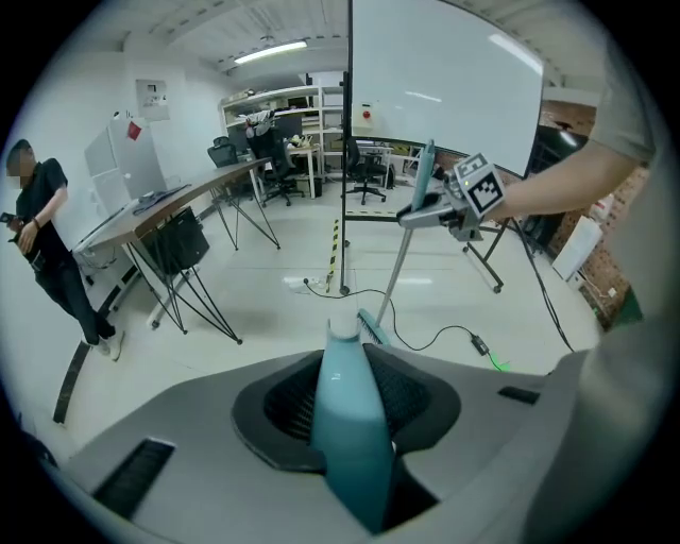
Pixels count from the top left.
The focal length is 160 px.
Question: Compute the norm of the vector from the spot at <302, 223> to the spot at <259, 291>. I need it in millimeters. Leave out the unit.
Answer: 971

Question: What's the depth to the spot at <379, 271>, in millimeters? Leave out the unit.
Answer: 1161

Question: What's the camera depth reading for the spot at <417, 194>, in millimeters? Leave out the unit.
Answer: 258

Question: What distance separates the spot at <302, 223> from the camera, in millimeters? Leave out the unit.
Answer: 1704

Question: From this vantage point, how far off is the spot at <349, 291>, in millimeters? Leave out the unit.
Answer: 978

